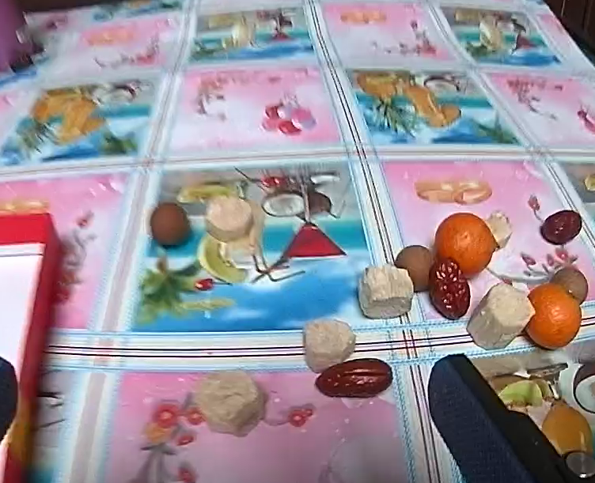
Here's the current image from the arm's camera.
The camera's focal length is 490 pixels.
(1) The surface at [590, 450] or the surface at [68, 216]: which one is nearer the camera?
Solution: The surface at [590, 450].
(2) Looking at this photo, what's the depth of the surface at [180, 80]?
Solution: About 39.9 cm.
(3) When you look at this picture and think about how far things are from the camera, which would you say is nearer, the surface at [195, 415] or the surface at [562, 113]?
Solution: The surface at [195, 415].
